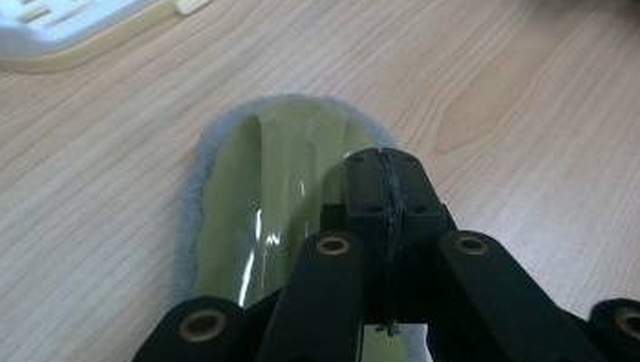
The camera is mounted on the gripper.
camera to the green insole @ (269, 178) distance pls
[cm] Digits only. 11.0
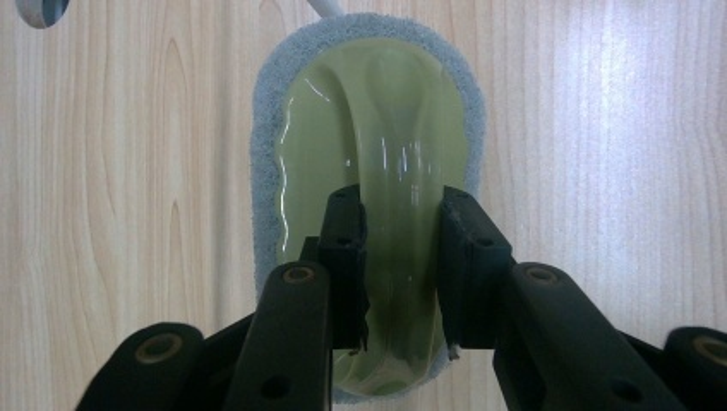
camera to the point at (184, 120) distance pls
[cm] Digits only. 22.1
